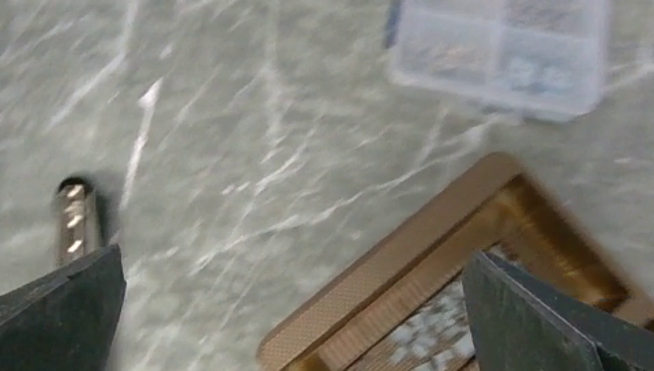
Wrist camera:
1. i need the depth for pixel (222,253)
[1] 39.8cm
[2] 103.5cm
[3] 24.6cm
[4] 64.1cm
1
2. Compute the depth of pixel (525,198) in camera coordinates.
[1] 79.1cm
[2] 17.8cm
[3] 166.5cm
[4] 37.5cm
4
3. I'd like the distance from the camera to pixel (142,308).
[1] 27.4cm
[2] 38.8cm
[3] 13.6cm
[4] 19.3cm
2
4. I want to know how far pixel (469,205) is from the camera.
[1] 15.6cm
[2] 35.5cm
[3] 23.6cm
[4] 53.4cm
2
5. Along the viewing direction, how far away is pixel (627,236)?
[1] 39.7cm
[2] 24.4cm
1
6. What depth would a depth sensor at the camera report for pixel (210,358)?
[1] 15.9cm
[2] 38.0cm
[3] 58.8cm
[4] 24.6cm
2
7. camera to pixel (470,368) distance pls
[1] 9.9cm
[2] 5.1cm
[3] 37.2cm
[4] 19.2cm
3
